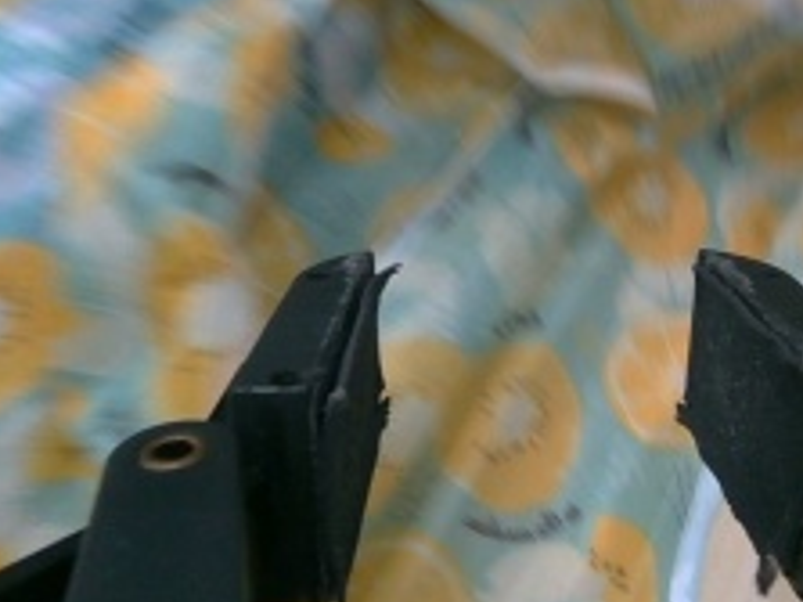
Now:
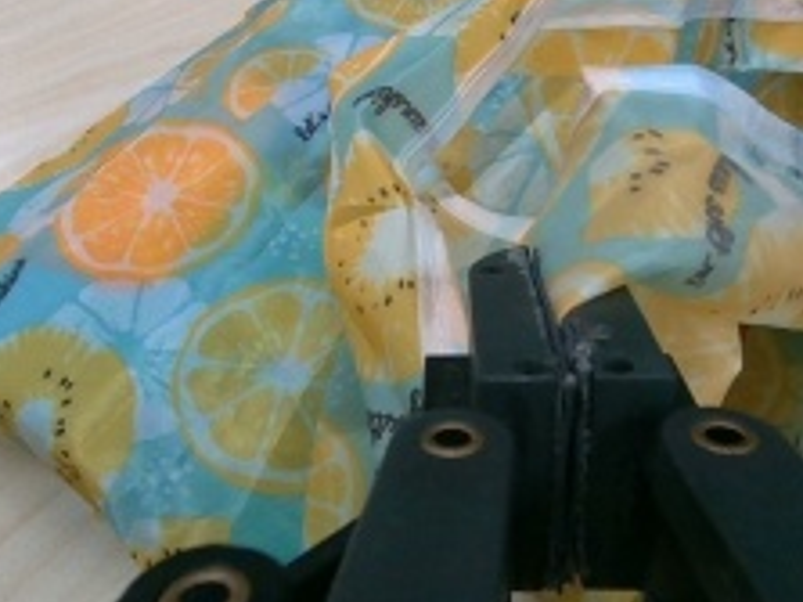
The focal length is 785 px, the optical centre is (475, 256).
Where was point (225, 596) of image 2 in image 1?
on the gripper
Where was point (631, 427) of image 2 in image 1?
on the gripper
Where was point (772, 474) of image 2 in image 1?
on the gripper
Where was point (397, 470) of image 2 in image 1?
on the gripper
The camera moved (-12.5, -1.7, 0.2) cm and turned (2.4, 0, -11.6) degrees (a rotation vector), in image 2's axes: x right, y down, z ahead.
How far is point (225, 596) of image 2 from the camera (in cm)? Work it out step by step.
Same point in image 1: it moves with the camera, so can't triangulate
Depth ≈ 5.8 cm
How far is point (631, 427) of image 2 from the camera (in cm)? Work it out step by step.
Same point in image 1: it moves with the camera, so can't triangulate
Depth ≈ 8.1 cm
